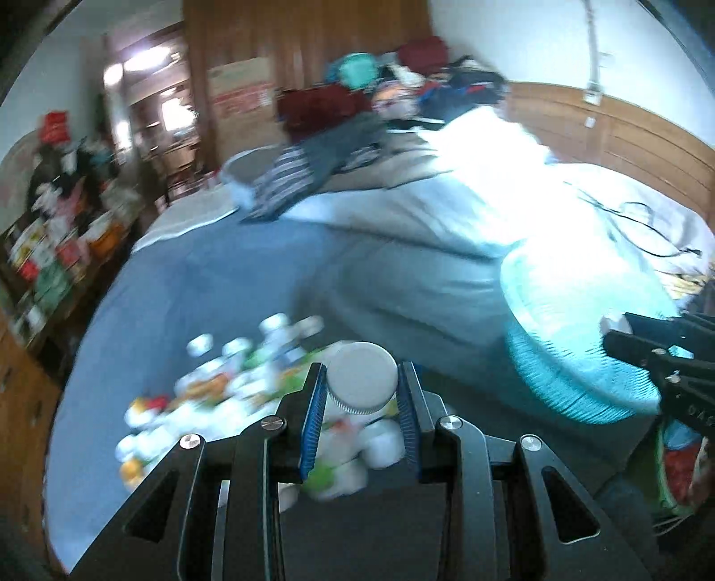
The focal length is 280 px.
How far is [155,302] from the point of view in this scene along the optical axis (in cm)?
49.3

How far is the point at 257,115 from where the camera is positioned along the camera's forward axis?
130.9cm

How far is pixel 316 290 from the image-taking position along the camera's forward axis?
495 mm

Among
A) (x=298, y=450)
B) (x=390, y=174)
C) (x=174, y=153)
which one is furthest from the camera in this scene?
(x=174, y=153)

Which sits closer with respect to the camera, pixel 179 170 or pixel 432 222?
pixel 432 222

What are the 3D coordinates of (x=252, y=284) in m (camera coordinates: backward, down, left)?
(-0.524, -0.038, 0.211)

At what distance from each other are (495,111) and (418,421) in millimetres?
1825

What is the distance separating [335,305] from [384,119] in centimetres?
168.5

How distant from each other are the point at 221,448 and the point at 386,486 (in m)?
0.229

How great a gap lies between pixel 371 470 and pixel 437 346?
0.668 ft

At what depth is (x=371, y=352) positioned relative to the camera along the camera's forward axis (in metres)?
0.117

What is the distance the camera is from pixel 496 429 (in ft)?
0.892

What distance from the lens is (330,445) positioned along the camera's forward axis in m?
0.241

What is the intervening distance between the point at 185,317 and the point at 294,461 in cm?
49.6

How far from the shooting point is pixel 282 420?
0.078 m

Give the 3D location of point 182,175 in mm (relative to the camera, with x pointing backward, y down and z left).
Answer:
(-2975, -1799, 2469)

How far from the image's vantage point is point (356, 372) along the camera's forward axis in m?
0.112

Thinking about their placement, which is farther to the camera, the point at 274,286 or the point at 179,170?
the point at 179,170

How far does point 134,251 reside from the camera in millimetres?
714

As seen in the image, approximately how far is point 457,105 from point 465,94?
0.456ft

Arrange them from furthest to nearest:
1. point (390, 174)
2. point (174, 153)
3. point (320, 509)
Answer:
point (174, 153) > point (390, 174) > point (320, 509)

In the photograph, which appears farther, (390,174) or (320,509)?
(390,174)

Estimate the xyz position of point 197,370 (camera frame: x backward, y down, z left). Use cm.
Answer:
(-34.1, 9.7, 23.1)
